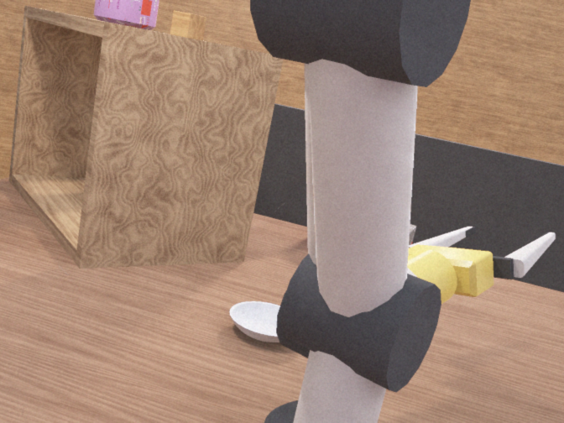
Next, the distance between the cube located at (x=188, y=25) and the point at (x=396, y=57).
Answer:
Roughly 55.2cm.
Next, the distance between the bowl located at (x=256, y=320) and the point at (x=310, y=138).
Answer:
Roughly 36.5cm.
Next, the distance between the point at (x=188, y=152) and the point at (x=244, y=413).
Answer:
Roughly 35.3cm.
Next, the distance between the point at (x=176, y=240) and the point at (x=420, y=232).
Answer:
Roughly 64.0cm.
